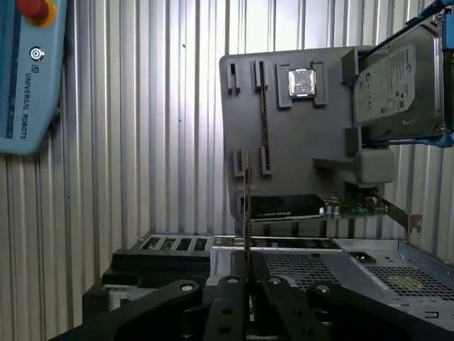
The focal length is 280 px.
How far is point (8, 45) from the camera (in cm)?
33.7
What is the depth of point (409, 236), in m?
0.39
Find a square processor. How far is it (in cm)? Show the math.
Location: (301, 78)
Opposite edges: (301, 69), (301, 97)
Size in the image = 97 − 69 = 28 px
Actual size ≈ 3.6 cm
Distance = focal length × actual size ÷ size in the image = 280 × 3.6 ÷ 28 = 36.0 cm
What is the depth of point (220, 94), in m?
0.37
